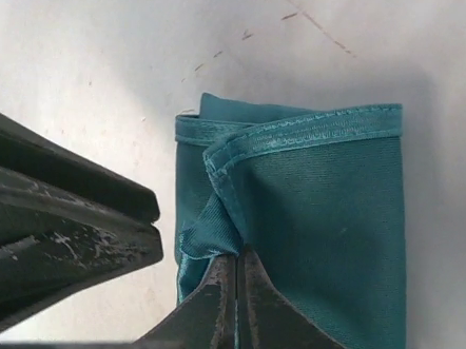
Question: How far ahead of the fingertips is the cloth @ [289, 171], measured along the gripper's pointing direction? In centimeters, please.
Answer: 1.4 centimetres

Question: How far to the side of the end effector does the cloth lie? In centimeters, please.
Answer: Right: 1.6 centimetres

